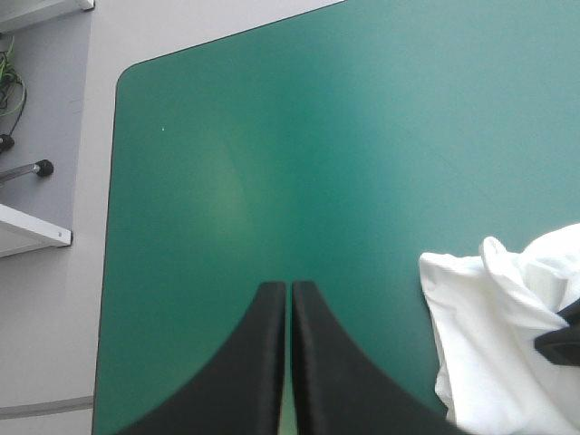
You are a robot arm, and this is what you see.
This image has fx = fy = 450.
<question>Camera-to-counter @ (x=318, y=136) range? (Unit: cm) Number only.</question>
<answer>51.4</answer>
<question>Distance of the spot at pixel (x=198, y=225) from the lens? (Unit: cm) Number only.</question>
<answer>51.8</answer>
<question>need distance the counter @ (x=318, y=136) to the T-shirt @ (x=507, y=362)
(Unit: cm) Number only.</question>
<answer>28.9</answer>
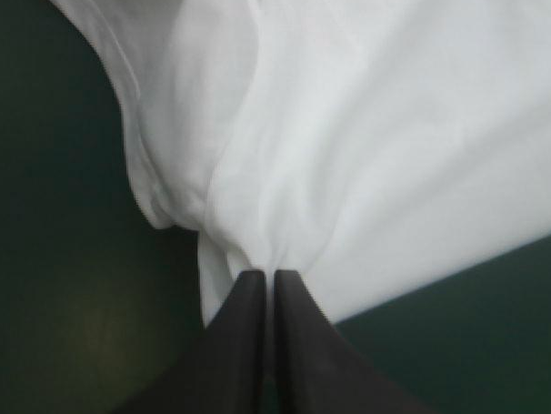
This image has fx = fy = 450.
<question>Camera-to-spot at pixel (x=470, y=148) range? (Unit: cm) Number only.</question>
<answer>21.1</answer>
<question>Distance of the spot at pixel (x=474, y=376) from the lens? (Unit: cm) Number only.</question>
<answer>22.8</answer>
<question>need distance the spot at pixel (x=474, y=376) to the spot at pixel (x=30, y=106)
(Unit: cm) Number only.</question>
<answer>25.8</answer>
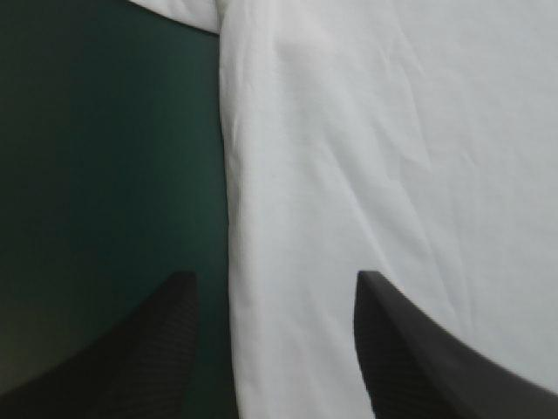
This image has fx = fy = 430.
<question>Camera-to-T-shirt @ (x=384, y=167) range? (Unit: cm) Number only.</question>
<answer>24.1</answer>
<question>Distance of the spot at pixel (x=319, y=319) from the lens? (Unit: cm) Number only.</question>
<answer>21.6</answer>
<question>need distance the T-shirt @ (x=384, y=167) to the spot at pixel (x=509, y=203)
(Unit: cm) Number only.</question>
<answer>7.6</answer>
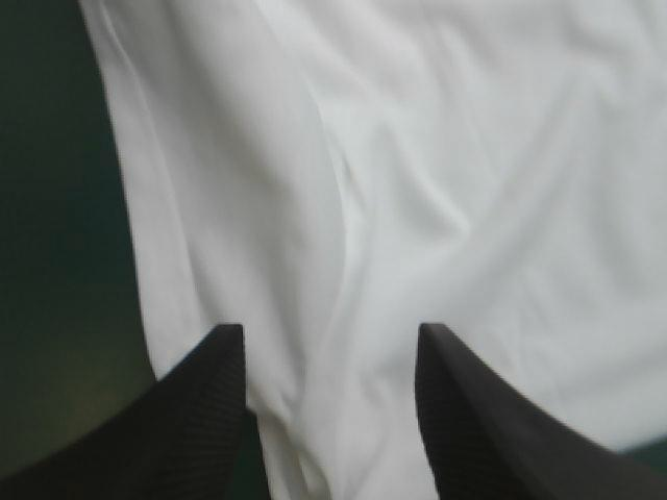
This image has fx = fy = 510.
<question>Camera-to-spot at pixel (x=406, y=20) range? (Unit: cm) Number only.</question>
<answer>24.9</answer>
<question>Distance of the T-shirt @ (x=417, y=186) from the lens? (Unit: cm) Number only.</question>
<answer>24.2</answer>
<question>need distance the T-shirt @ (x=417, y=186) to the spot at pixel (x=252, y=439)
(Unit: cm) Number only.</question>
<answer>13.5</answer>
